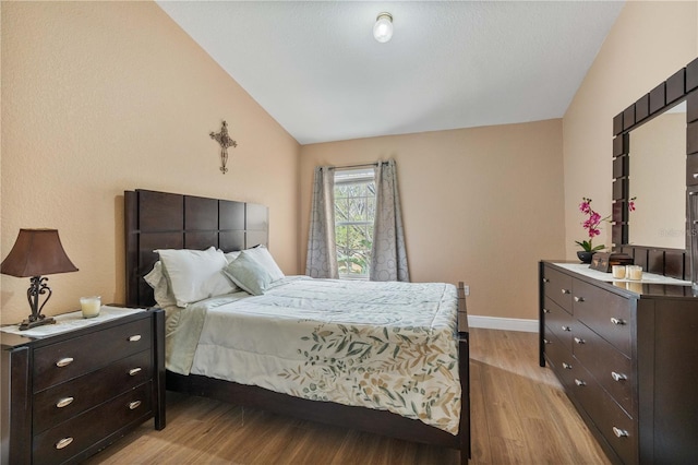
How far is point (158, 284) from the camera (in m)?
2.117
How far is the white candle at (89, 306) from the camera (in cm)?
162.1
